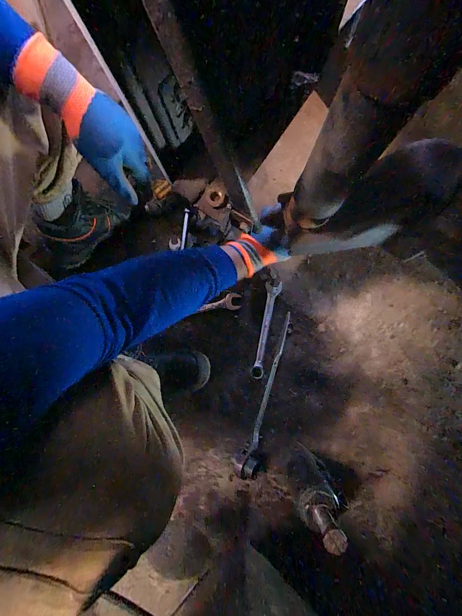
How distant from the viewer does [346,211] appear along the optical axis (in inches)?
14.56

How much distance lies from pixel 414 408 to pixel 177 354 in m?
0.56

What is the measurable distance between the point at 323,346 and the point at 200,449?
0.37m

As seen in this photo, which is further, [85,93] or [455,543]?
[455,543]

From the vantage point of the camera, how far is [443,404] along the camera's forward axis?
60.1 centimetres

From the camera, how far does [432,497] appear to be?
56.2 centimetres

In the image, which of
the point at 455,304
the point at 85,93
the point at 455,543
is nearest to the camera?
the point at 85,93

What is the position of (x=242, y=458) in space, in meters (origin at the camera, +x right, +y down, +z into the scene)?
(0.024, 0.326, 0.573)

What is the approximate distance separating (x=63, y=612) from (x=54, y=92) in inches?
17.78

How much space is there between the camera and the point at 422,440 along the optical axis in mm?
593

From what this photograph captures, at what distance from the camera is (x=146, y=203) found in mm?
642

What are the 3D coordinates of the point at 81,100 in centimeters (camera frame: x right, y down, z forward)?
(-17.2, -23.9, 30.7)

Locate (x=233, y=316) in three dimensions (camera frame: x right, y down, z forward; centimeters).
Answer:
(0.5, 2.0, 65.1)

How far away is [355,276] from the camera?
25.55 inches

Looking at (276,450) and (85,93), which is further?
(276,450)

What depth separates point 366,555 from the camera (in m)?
0.51

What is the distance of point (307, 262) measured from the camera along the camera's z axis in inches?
25.82

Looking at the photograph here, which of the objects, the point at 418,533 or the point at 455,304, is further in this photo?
the point at 455,304

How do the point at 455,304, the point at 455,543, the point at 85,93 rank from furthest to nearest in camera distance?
the point at 455,304 → the point at 455,543 → the point at 85,93

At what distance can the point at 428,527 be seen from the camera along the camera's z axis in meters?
0.54

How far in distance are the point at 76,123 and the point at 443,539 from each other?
0.92 m

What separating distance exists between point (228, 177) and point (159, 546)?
73.2cm

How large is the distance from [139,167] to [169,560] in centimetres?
73.3
